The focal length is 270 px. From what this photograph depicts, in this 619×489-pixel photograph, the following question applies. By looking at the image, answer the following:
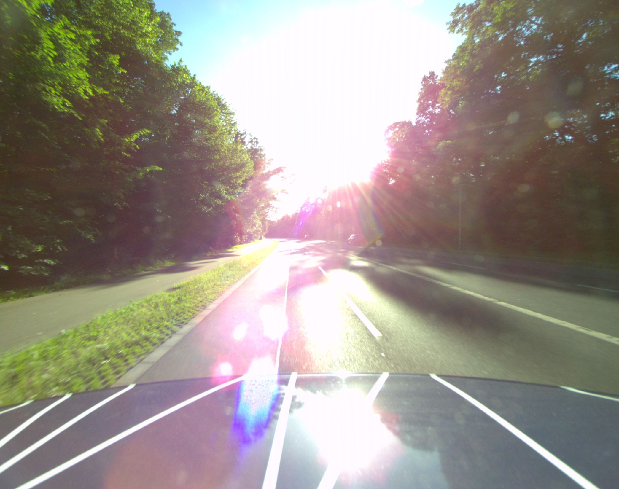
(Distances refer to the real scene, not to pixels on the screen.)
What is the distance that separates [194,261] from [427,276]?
47.1 feet

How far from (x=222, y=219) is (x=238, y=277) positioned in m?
17.1

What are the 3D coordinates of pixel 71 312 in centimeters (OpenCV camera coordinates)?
(-555, 158, 601)

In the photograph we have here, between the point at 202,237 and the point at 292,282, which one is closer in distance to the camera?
the point at 292,282

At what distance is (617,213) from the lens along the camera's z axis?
46.0 feet

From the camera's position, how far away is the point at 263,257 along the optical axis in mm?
20409

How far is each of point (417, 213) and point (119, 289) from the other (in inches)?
1336

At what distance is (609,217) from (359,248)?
58.8 ft

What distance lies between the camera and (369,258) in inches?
684

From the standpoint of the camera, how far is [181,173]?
16.5m

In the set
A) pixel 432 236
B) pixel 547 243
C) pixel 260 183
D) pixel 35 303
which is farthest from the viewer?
pixel 260 183

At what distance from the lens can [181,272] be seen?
1270 centimetres

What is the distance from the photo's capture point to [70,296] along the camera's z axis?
7482 millimetres

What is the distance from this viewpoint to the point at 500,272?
10.5m

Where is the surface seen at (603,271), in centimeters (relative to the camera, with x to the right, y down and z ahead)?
(1039, 93, 1024)

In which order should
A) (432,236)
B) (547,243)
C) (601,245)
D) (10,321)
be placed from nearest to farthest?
(10,321) → (601,245) → (547,243) → (432,236)

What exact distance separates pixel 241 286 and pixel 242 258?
10648 mm

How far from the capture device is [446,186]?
33.9 metres

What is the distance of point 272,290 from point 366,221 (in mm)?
46865

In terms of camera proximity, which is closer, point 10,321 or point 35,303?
point 10,321

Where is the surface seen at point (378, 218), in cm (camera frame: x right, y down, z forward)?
(1509, -585, 6095)

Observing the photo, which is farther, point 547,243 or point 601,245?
point 547,243

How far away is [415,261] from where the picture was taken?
15.1 metres
